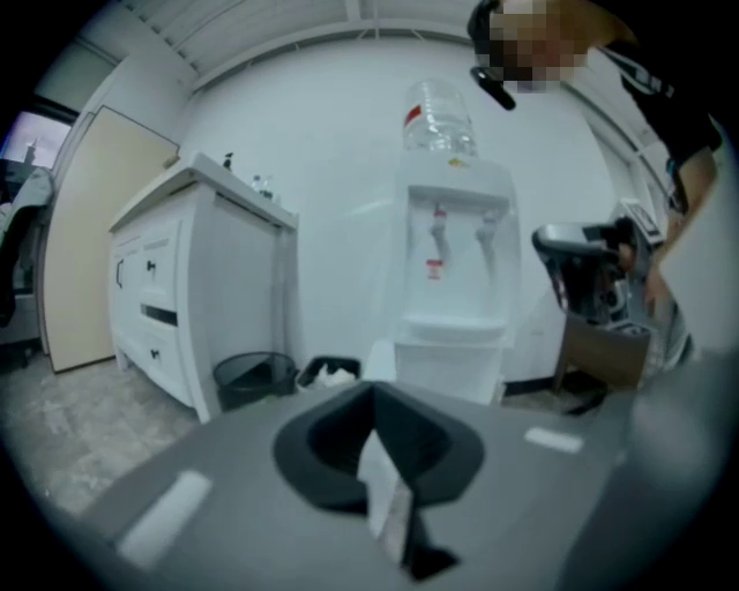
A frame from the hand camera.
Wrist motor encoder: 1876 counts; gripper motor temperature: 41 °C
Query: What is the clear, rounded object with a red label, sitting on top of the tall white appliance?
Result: It is a large water jug.
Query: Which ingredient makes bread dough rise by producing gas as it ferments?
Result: Yeast
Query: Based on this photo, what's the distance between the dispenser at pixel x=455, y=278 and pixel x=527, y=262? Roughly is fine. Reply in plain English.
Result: My estimate is 62 centimetres.
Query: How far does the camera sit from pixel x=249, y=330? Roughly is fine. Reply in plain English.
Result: 56 centimetres, roughly.
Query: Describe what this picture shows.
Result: A fisheye view of a white-walled room with a water cooler, a white cabinet, waste bins on the floor, and a person at the right holding a device.
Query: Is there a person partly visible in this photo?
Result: Yes, part of a person can be seen at the upper right.
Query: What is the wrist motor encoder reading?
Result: 1876 counts
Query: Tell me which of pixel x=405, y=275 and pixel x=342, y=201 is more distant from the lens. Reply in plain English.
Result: Pixel x=342, y=201 is farther.
